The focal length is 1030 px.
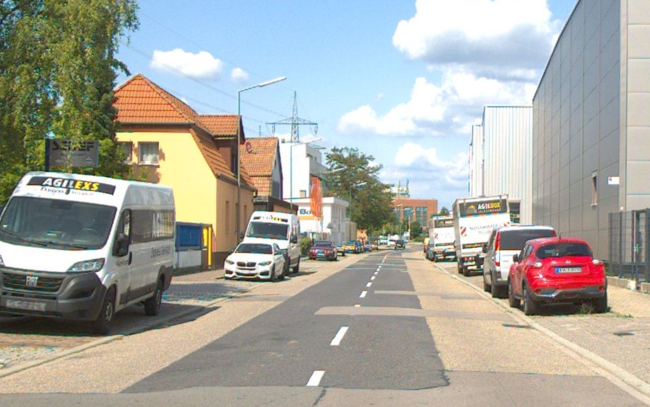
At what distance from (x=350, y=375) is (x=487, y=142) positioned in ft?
219

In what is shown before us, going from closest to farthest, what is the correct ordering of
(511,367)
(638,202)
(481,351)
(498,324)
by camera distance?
(511,367)
(481,351)
(498,324)
(638,202)

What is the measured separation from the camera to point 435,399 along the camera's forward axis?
957 cm

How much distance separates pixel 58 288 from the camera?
16217 millimetres

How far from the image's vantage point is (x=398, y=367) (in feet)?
39.3

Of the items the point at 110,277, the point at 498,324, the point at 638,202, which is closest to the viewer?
the point at 110,277

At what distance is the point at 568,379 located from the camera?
36.8ft

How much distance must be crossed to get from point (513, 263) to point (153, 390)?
1840 cm

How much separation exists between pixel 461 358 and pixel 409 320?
600cm

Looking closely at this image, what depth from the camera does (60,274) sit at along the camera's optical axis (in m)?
16.5

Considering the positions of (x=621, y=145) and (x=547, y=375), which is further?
(x=621, y=145)

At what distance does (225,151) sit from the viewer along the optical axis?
173 ft

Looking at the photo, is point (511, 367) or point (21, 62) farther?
point (21, 62)

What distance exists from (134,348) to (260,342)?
1.77m

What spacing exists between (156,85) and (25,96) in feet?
97.3

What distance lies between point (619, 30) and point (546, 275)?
13290 mm

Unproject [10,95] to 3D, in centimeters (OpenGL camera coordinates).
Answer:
(-668, 217, -2271)

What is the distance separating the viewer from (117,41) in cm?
2324

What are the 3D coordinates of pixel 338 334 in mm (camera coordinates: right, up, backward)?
(211, -1932, -15937)

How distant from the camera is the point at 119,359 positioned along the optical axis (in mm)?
12985

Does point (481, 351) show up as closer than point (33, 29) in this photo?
Yes

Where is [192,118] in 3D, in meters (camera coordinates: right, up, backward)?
(-6.36, 3.90, -50.50)

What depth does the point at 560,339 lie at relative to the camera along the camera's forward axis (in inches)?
647
